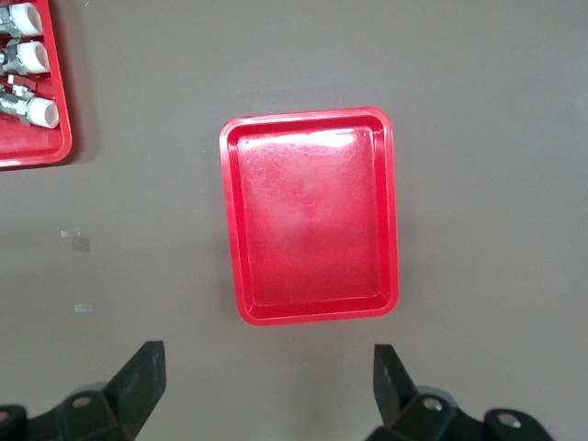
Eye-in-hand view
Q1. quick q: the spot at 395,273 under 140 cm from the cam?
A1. Yes

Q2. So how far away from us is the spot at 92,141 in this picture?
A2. About 56.1 cm

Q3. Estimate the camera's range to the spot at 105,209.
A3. About 57.8 cm

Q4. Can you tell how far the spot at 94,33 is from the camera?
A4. About 53.8 cm

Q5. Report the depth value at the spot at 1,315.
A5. About 60.1 cm

